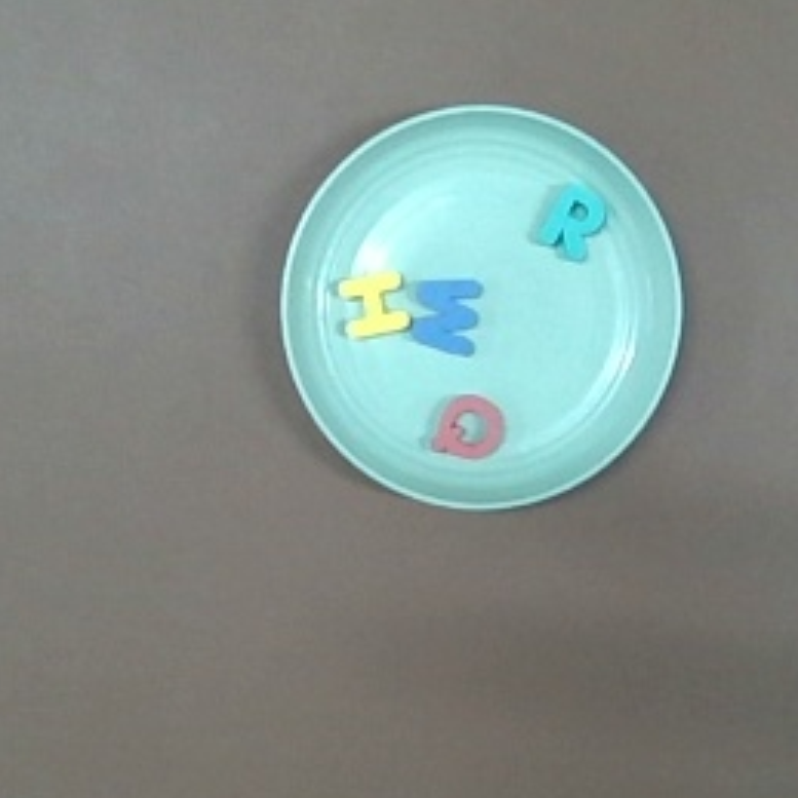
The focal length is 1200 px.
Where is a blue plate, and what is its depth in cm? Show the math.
Location: (494, 355)
Opposite edges: (281, 306), (682, 306)
Size in the image = 682 - 281 = 401 px
True size ~ 20.0 cm
Distance from the camera = focal length * true size / size in the image = 1200 * 20.0 / 401 = 59.9 cm
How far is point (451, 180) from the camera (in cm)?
60.4
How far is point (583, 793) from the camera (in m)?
0.652
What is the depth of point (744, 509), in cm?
64.4
